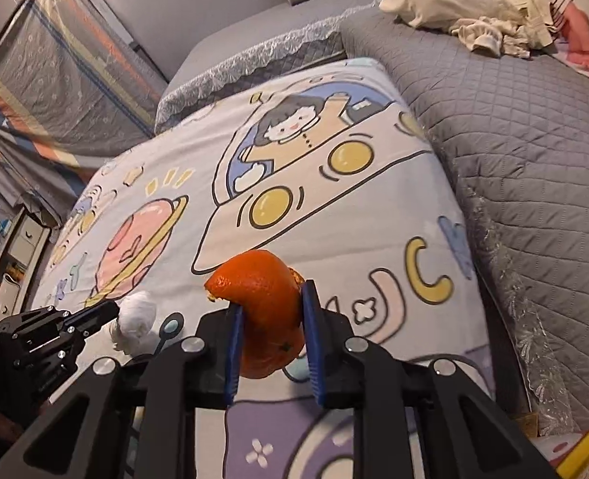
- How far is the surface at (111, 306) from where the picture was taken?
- approximately 8.5 in
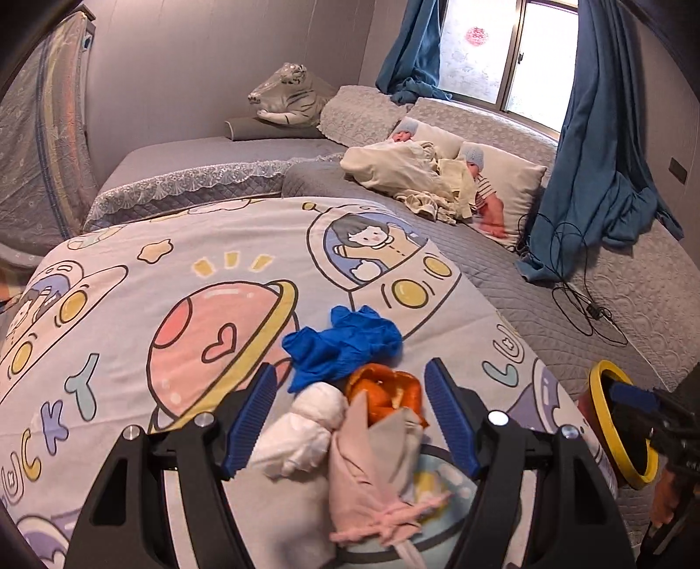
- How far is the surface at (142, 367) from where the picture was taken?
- approximately 7.1 in
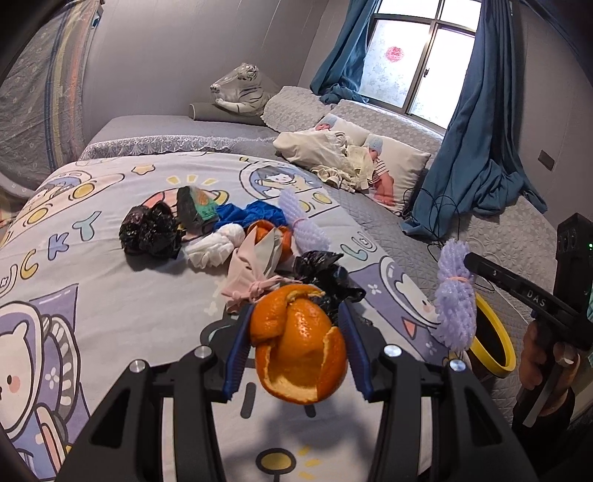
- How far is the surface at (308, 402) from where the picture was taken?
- approximately 3.4 in
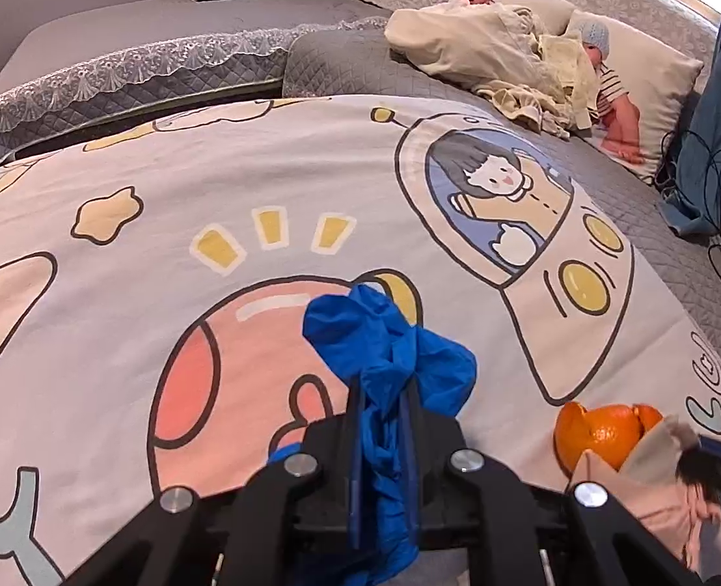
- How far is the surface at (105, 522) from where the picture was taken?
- approximately 4.9 in
